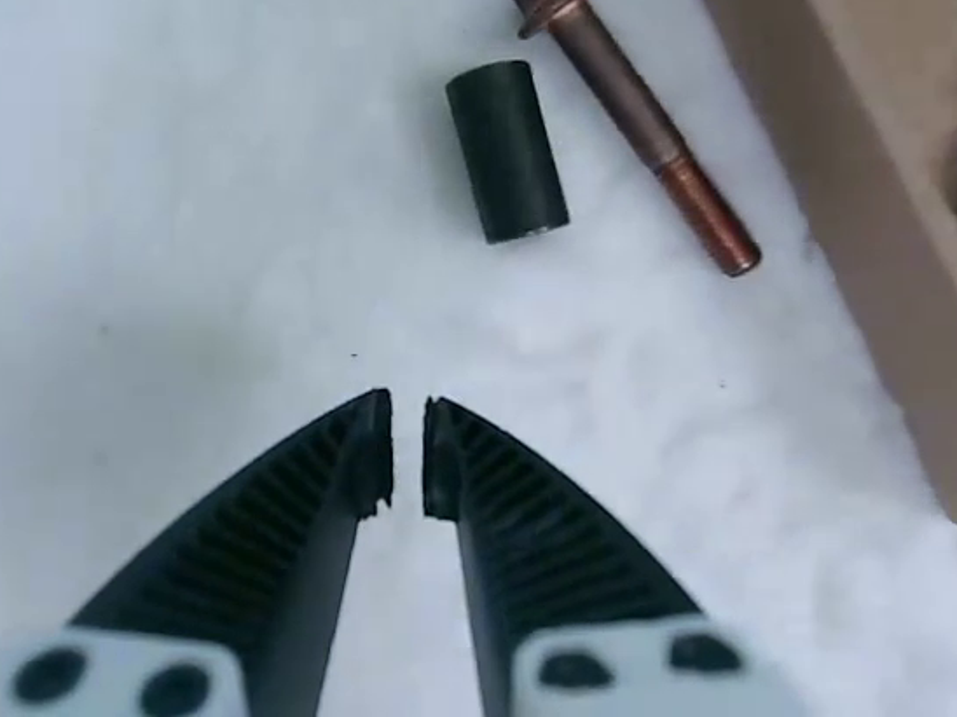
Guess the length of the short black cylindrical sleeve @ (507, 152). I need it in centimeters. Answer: 3.5 centimeters end to end.
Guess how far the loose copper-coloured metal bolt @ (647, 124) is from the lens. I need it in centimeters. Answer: 16.7 centimeters.
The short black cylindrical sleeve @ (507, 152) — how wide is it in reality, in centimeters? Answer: roughly 1.8 centimeters
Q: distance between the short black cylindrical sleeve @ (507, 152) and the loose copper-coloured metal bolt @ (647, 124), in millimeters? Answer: That's roughly 32 millimeters.
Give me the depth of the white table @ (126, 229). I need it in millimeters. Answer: Its depth is about 170 millimeters.
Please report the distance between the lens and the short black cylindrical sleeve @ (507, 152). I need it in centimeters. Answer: Roughly 16.0 centimeters.
